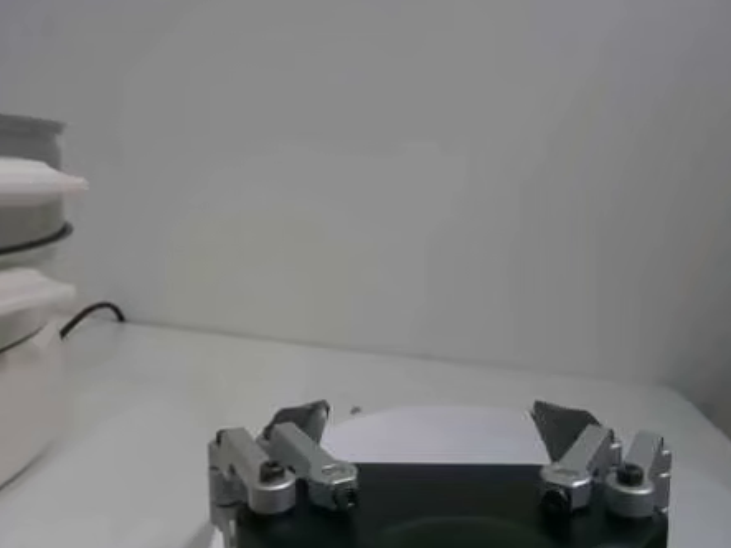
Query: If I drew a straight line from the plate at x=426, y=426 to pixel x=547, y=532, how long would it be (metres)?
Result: 0.27 m
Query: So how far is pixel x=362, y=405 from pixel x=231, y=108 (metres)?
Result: 0.36 m
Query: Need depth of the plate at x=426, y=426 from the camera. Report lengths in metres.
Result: 0.40 m
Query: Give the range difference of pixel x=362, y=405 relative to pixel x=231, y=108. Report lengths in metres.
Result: -0.13 m
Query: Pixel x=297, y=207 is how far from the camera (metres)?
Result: 0.63 m
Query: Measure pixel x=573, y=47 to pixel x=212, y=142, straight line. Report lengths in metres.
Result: 0.40 m
